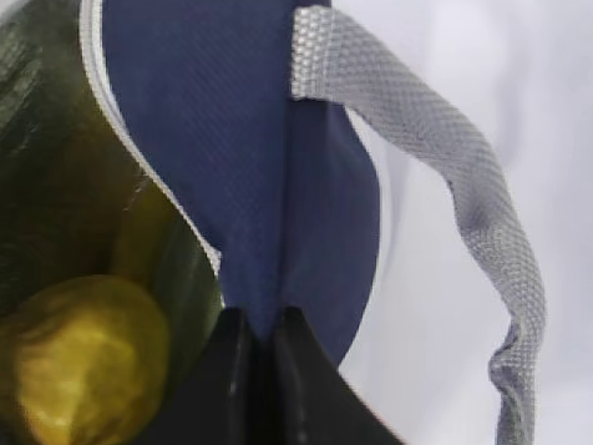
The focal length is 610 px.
Estimate the camera's range to point (576, 298). Measure in centimetres. A rough figure will do. Return JSON.
Answer: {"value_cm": 33}
What is the depth value of point (233, 395)? Measure in centimetres. A rough figure will do. Return JSON.
Answer: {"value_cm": 8}
What distance is point (217, 337) from the camera at? Measure in centimetres. A rough figure will do. Return JSON.
Answer: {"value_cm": 10}
What's the depth to point (556, 151)? Measure in centimetres. A rough figure will do. Return JSON.
Answer: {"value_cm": 35}
What's the z-distance of point (304, 372) from the camera? Measure in centimetres. A rough figure will do. Return JSON.
Answer: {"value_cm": 9}
Please report the distance between the lens and point (579, 90). Measure in centimetres. A rough figure will do. Return JSON.
Answer: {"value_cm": 35}
